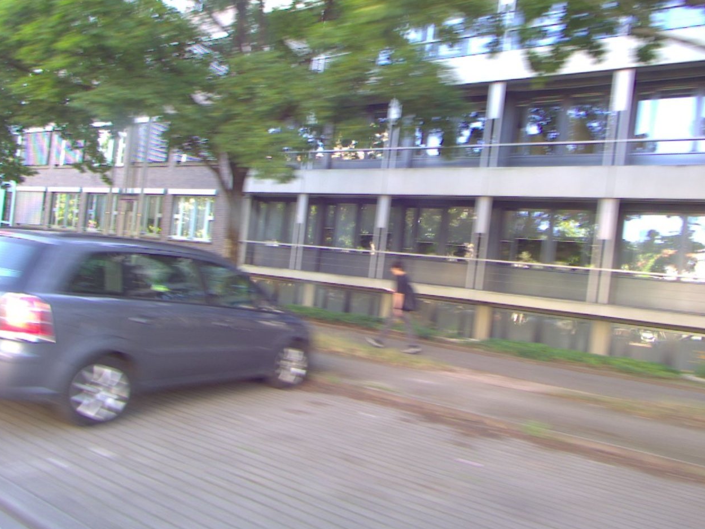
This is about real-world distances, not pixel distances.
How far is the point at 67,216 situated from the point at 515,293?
2725 cm

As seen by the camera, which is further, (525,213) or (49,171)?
(49,171)

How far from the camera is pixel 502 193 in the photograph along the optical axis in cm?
1731

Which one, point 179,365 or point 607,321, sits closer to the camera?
point 179,365

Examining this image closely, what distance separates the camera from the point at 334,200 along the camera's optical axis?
74.4 feet

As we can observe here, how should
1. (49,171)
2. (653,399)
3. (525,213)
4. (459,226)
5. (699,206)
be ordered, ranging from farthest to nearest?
(49,171) → (459,226) → (525,213) → (699,206) → (653,399)

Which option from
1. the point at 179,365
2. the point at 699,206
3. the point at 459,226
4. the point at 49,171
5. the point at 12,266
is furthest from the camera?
the point at 49,171

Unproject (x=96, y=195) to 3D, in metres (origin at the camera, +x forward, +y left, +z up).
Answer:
(32.04, 14.27, 3.70)

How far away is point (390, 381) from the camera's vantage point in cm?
788

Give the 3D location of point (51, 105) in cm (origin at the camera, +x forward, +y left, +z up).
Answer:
(1033, 534, 270)

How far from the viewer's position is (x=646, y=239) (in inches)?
633

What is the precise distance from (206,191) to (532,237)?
15395mm

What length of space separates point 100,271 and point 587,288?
15096 mm

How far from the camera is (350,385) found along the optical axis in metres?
7.38

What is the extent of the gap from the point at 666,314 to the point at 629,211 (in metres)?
3.44

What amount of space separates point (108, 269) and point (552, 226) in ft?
50.5

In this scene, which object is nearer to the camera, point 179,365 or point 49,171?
point 179,365

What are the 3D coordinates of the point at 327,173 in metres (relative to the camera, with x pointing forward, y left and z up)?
(21.32, 0.93, 3.28)

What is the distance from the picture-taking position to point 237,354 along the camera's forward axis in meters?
6.15

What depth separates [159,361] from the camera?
5.25 metres

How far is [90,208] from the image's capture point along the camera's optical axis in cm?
3243

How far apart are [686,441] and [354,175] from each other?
52.1 ft

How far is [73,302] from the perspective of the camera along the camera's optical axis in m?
4.61
